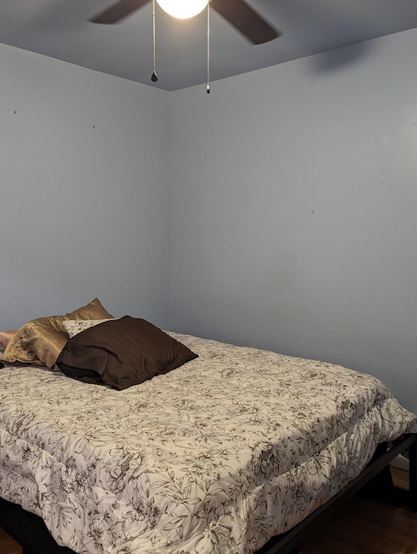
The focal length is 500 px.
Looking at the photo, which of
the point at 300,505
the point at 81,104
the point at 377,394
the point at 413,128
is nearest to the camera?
the point at 300,505

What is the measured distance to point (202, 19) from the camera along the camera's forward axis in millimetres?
2677

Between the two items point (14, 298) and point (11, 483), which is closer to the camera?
point (11, 483)

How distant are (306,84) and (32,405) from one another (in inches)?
102

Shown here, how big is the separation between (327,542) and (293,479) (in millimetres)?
724

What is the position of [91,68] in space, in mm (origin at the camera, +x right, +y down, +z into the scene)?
(-823, -1475, 3495)

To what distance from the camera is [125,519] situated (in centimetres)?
151

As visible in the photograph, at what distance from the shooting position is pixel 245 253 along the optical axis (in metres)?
3.70

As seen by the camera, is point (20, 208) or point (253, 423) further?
point (20, 208)

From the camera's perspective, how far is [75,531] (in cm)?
165

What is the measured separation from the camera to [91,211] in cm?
360

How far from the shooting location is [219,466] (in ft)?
5.22

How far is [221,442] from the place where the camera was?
1.74 metres

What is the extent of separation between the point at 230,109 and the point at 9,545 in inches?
121

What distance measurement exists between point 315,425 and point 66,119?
2610 mm

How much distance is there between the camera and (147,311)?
13.1ft

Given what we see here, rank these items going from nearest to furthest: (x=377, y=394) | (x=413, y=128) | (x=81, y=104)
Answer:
(x=377, y=394)
(x=413, y=128)
(x=81, y=104)

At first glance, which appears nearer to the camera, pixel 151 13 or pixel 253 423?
pixel 253 423

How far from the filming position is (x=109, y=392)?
230cm

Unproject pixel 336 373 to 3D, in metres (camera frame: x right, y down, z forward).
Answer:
(0.64, 0.49, 2.53)

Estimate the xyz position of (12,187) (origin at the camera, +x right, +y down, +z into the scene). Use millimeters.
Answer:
(-1250, -569, 3149)

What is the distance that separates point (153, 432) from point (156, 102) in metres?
2.95

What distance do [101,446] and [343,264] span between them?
205cm
